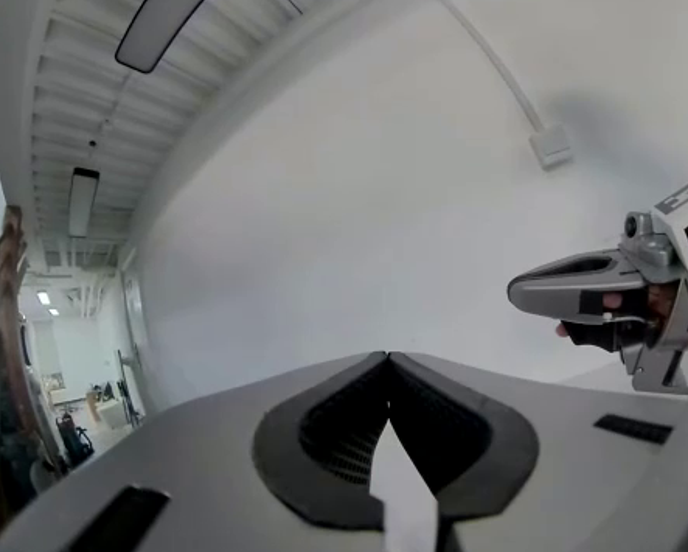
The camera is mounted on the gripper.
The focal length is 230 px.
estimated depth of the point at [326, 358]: 83.1 centimetres
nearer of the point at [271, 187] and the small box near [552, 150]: The small box near [552, 150]
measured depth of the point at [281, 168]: 87.9 centimetres
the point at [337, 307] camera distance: 78.1 centimetres
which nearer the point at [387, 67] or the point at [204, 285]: The point at [387, 67]
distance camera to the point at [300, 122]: 81.3 centimetres
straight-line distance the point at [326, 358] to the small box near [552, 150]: 91.3 centimetres
